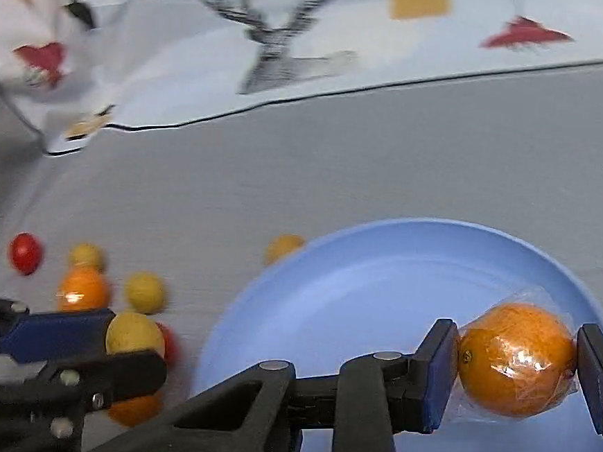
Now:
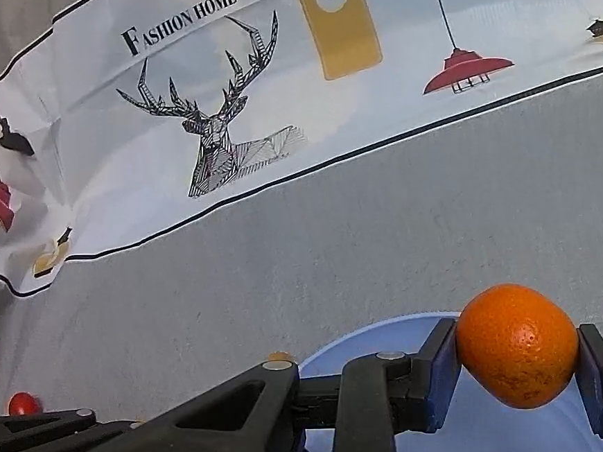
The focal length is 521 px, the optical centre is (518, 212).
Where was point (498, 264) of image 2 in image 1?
[522, 200]
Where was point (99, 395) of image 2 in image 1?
[103, 249]
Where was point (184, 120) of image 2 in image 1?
[249, 28]
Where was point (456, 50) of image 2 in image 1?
[520, 16]
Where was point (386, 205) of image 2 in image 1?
[427, 132]
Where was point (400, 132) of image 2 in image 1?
[454, 74]
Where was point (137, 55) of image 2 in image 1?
out of view
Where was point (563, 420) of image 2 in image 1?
hidden
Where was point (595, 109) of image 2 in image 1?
out of view
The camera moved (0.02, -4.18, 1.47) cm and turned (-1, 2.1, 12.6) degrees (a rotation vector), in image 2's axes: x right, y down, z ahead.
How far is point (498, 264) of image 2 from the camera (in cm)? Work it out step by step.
Match in image 1: (522, 200)
Lens distortion: small
With the camera's turn undone = (522, 200) rotated by (1, -2.1, -12.6) degrees = (499, 192)
Shift in y = 192 − 264 = -72 px
Pixels from centre = 192 − 212 = -20 px
Depth = (focal length × move down − pixels from centre × move ahead) / shift = (521 × (-4.18) − (-20) × 1.47) / (-72) = (-2177.78 − (-29.4)) / (-72) = -2148.38 / (-72) = 29.8 cm
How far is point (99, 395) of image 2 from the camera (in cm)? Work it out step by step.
Match in image 1: (103, 249)
Lens distortion: too large to triangulate
Estimated depth ≈ 26.1 cm
